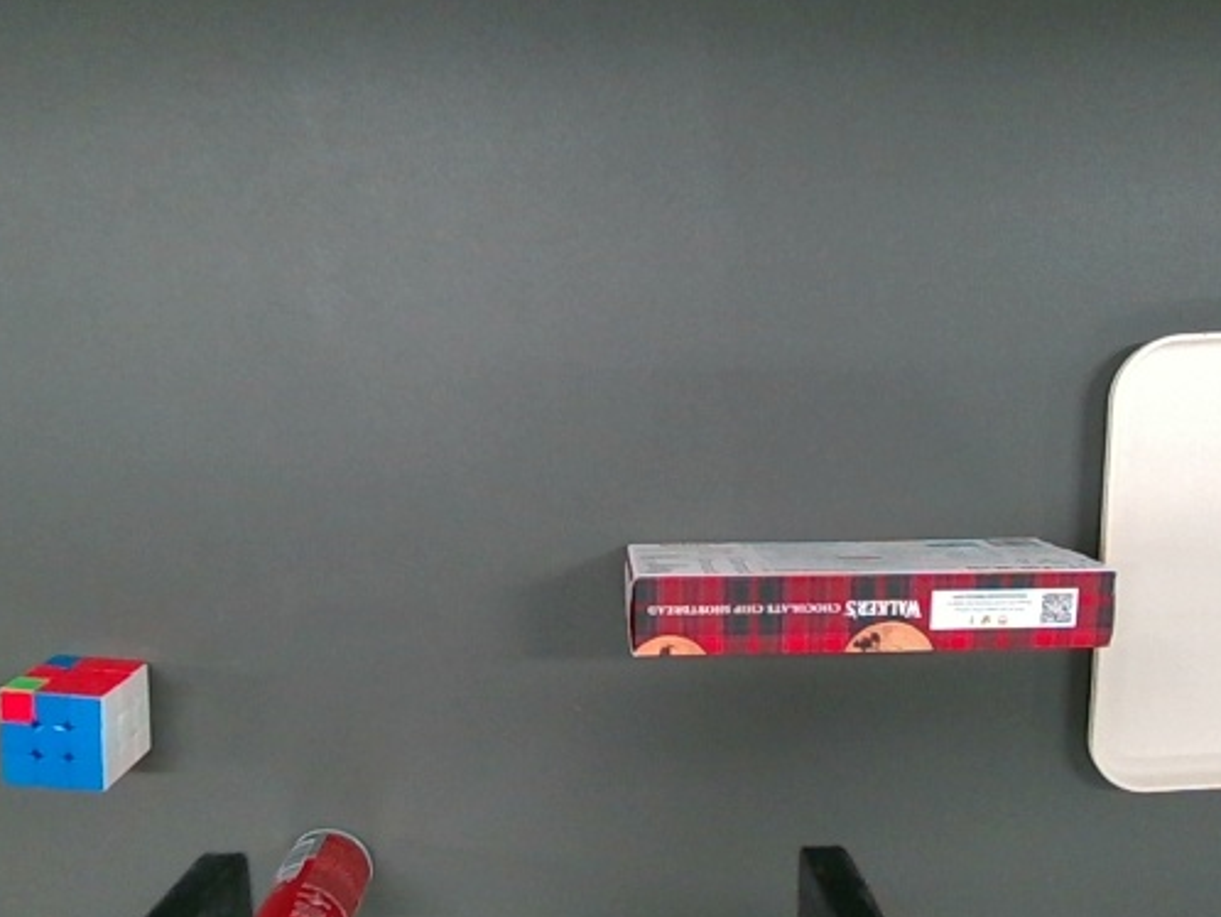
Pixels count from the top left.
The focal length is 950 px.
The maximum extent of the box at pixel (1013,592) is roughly 23.7 cm.
